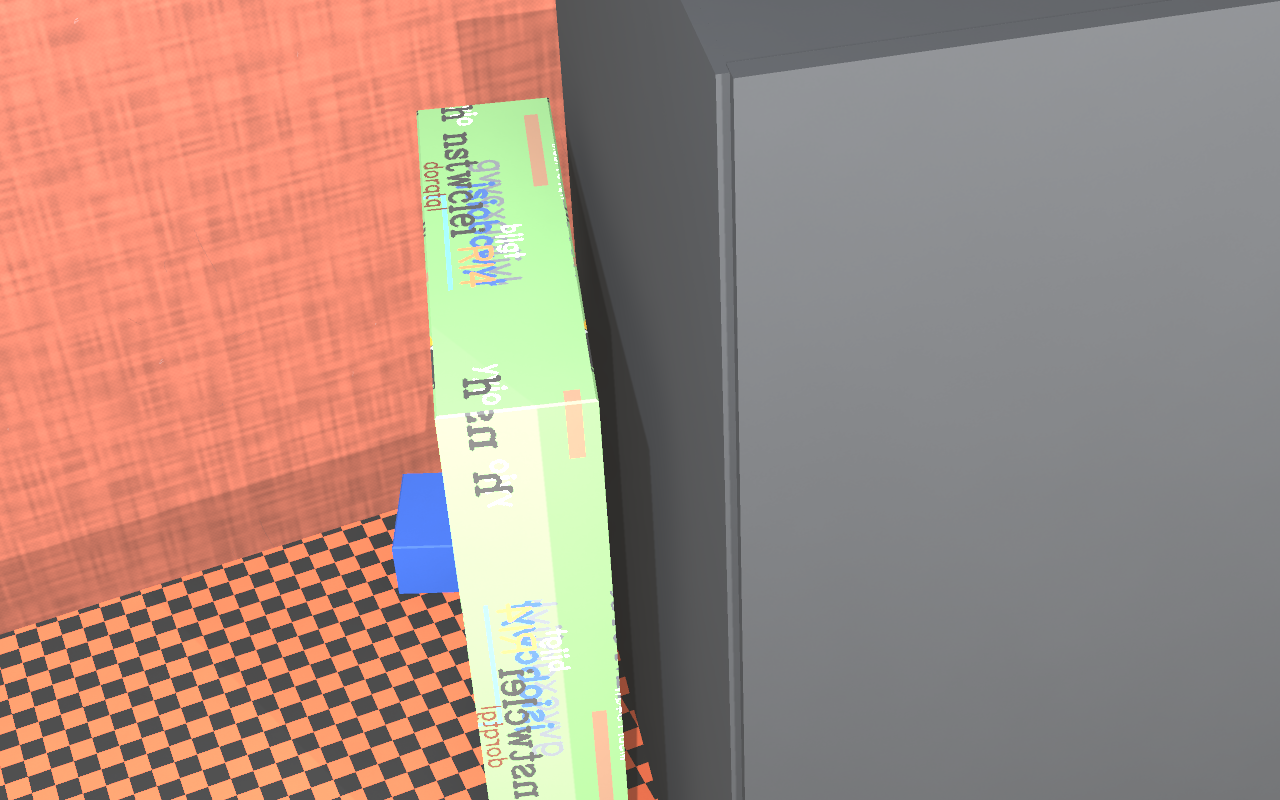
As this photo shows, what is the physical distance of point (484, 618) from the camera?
2.267 ft

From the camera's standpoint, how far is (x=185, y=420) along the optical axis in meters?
1.254

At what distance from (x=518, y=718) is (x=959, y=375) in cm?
25.4

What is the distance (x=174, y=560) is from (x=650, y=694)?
0.572m

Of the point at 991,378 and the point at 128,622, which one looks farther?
the point at 128,622

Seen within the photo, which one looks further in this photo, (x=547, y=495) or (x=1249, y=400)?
(x=547, y=495)

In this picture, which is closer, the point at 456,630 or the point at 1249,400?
the point at 1249,400

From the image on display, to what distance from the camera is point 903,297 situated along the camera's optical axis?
527 mm

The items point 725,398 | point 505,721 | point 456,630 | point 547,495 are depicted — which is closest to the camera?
point 725,398

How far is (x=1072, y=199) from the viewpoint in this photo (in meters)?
0.518

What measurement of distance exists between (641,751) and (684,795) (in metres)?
0.123

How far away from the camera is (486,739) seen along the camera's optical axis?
2.396 ft

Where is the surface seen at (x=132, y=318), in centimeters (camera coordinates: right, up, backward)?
(-30.7, 4.9, -119.5)

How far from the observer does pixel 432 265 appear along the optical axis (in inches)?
27.51

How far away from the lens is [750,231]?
0.503 m

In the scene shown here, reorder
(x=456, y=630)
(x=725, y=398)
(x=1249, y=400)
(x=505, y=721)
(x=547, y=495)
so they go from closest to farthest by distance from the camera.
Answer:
(x=725, y=398) → (x=1249, y=400) → (x=547, y=495) → (x=505, y=721) → (x=456, y=630)

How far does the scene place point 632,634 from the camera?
871 mm

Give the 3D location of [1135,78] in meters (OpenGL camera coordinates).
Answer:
(0.125, 0.081, -0.498)

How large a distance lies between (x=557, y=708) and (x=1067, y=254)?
0.942 feet

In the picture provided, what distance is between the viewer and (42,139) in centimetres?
110.4

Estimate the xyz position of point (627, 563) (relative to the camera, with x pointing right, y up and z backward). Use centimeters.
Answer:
(-0.5, -7.0, -84.5)

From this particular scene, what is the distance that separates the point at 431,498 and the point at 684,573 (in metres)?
0.339

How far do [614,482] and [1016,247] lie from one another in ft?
1.141
